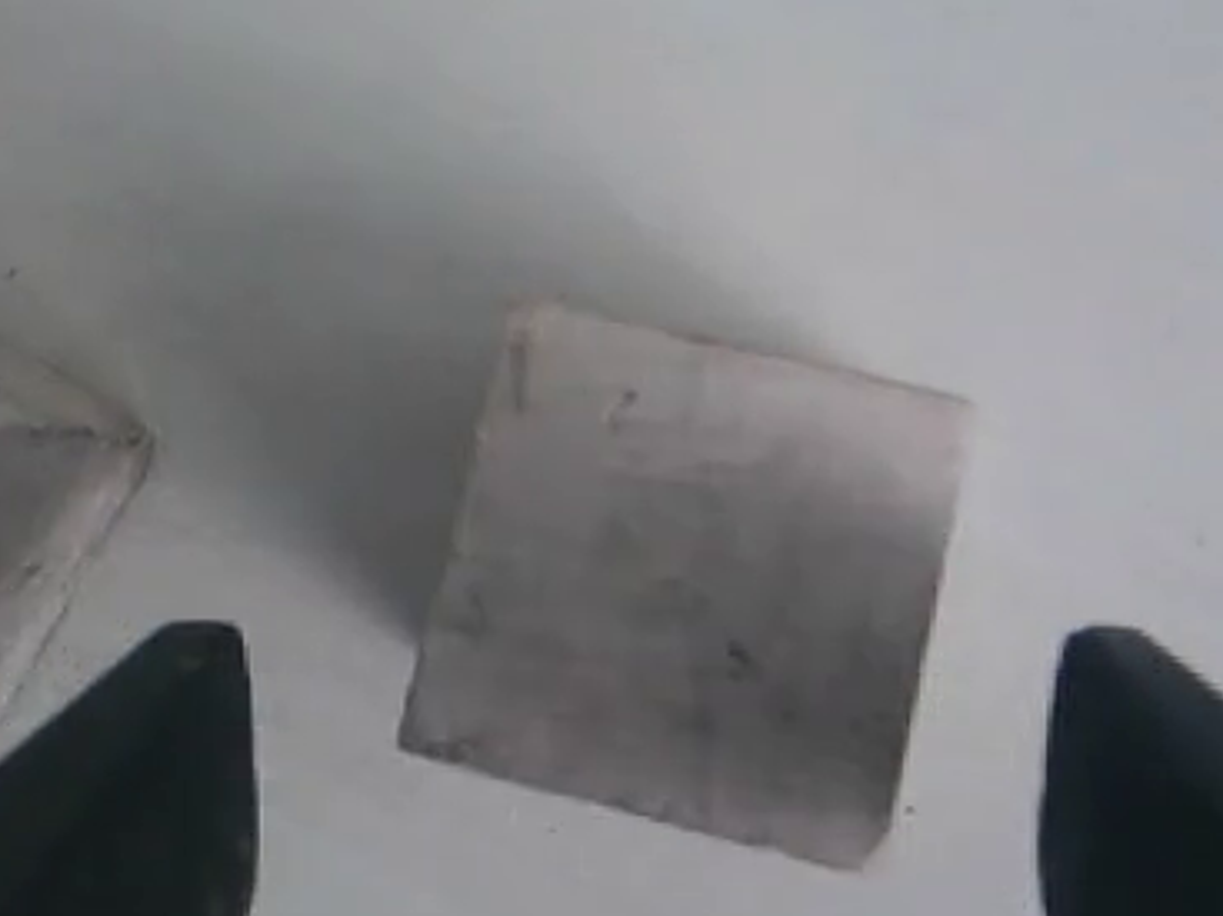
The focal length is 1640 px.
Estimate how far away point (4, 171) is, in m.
0.177
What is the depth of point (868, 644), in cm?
12.9
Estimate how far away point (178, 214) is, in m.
0.176
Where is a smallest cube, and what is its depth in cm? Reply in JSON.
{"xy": [698, 554], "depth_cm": 13.1}
